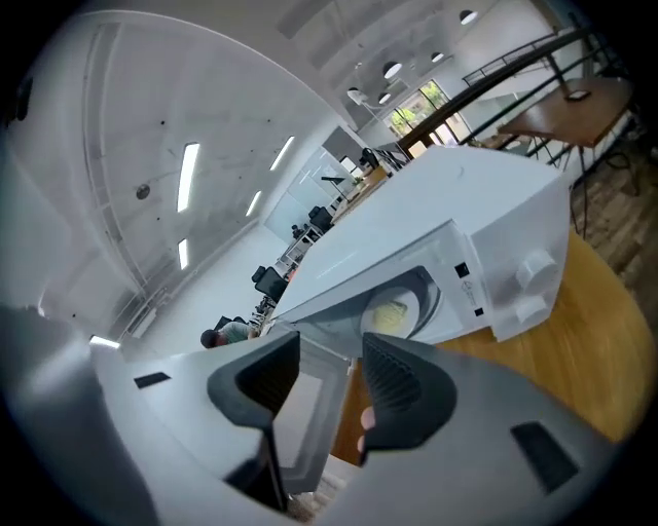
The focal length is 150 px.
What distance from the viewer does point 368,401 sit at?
10.56 inches

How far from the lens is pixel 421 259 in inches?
5.52

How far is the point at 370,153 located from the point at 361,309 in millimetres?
2765

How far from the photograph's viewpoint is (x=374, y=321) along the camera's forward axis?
1.167ft

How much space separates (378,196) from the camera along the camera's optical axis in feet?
0.967

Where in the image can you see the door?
(303, 412)

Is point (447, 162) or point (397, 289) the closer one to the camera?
point (447, 162)

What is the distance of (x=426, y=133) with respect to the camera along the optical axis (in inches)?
25.48

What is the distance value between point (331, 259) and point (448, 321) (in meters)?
0.238

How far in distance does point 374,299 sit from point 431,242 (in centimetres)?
31.2

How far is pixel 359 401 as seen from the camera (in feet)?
0.928

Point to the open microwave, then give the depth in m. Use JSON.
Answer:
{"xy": [442, 217], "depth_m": 0.114}

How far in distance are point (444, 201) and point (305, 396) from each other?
407 millimetres

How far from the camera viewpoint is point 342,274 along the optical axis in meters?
0.193

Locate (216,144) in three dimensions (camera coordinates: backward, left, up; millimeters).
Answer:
(-2214, 2221, 2271)

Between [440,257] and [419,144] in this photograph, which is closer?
[440,257]

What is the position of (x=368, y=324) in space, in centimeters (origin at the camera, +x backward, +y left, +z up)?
(-36.6, -9.6, -16.0)

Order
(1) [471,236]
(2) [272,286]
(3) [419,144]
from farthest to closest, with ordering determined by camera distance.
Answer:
(2) [272,286], (3) [419,144], (1) [471,236]

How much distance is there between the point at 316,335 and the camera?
347 mm
